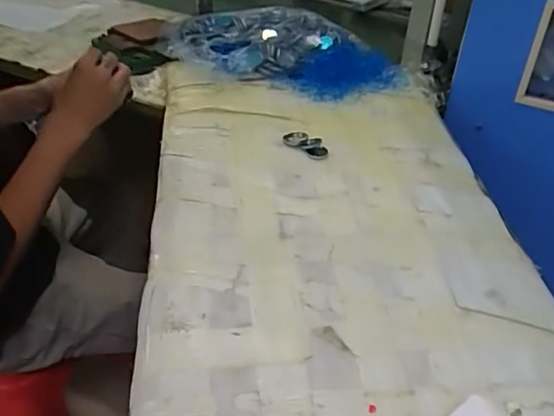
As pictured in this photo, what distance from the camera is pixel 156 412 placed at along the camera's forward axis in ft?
1.457

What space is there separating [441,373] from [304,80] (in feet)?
1.898

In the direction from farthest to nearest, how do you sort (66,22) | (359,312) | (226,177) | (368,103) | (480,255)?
(66,22) → (368,103) → (226,177) → (480,255) → (359,312)

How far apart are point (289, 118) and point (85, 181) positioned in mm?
506

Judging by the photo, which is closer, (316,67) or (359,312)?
(359,312)

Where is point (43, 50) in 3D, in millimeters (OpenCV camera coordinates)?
(-415, -282, 999)

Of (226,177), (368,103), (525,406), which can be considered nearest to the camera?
(525,406)

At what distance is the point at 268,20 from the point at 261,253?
1.892 feet

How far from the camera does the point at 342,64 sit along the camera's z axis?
0.921 meters

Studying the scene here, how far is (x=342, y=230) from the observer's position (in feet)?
2.041

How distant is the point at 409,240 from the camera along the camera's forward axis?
61.6 cm

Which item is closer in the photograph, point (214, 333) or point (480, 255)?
point (214, 333)

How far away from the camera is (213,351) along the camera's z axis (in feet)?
1.621

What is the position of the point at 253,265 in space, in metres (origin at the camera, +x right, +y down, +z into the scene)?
(-0.024, 0.062, 0.574)

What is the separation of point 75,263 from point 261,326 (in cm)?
41.2

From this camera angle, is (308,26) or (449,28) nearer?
(308,26)

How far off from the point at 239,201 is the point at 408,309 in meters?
0.242

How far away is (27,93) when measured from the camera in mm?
794

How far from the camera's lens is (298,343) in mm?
500

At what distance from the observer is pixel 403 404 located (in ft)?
1.485

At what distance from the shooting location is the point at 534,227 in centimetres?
100.8

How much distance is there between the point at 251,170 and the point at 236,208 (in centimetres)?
7.3

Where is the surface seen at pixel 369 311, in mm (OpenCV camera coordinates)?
(94, 106, 531)
